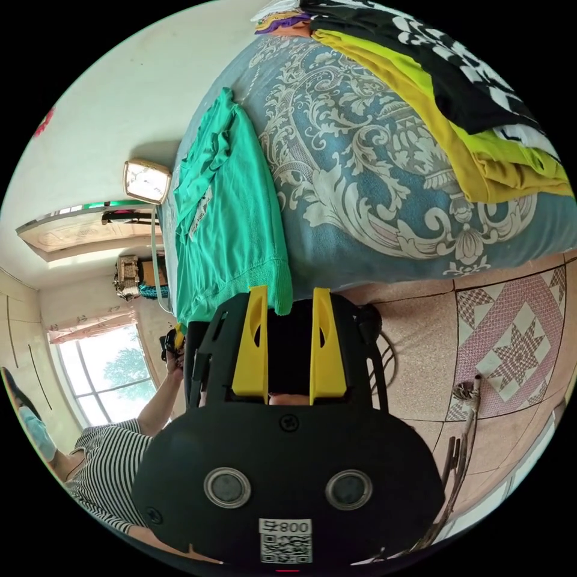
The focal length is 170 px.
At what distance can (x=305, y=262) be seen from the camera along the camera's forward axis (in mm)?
195

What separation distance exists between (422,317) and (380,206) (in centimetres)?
63.3

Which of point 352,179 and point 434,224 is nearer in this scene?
point 434,224

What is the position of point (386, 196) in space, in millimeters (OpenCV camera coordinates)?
(84, -84, 121)

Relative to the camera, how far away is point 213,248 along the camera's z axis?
0.357m

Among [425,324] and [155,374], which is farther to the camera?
[155,374]

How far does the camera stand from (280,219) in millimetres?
205

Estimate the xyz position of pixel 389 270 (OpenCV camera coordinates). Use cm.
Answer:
(10.2, -2.2, 15.6)

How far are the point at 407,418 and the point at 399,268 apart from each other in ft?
3.160

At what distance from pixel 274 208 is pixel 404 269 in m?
0.172

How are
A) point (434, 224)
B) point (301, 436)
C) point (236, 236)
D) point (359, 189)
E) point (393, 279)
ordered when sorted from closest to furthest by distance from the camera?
point (301, 436) < point (434, 224) < point (359, 189) < point (393, 279) < point (236, 236)

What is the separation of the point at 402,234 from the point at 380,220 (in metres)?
0.023

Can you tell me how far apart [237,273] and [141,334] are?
3.527m

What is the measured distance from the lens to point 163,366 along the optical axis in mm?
2560

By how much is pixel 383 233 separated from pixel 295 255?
10.4 cm

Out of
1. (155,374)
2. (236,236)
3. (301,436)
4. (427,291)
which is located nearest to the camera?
(301,436)

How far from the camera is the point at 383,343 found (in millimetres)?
683

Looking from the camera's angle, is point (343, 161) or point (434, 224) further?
point (343, 161)

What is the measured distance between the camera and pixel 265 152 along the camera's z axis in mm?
225

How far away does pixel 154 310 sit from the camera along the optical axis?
2623mm

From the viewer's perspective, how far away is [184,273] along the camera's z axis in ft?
1.997

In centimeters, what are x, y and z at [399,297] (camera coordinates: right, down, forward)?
(44.5, 2.1, 60.7)

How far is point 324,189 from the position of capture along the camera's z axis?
0.161m
